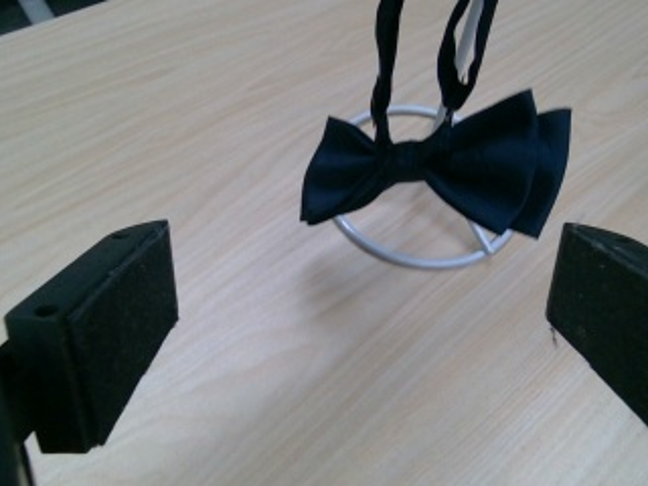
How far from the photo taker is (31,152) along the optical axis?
0.30m

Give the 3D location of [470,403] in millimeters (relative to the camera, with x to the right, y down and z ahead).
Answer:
(77, 84, 228)

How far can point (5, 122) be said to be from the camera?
314 millimetres

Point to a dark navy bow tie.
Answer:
[440, 169]

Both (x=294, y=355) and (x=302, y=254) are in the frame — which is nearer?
(x=294, y=355)

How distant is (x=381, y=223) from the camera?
0.28 metres

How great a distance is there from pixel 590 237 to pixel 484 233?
0.659 ft

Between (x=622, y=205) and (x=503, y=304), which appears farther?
(x=622, y=205)

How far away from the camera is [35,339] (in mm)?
63

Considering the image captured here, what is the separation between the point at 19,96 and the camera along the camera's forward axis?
0.33 metres

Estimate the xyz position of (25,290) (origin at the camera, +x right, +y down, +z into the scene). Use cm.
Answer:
(-16.9, 2.7, 25.1)

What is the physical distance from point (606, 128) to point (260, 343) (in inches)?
12.17

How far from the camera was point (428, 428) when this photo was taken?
22.1 cm

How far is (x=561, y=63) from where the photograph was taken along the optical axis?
14.80 inches

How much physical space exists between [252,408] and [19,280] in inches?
6.09

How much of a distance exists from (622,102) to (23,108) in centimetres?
46.6

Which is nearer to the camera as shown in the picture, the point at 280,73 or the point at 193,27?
the point at 280,73

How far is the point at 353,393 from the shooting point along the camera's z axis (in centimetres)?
22.8
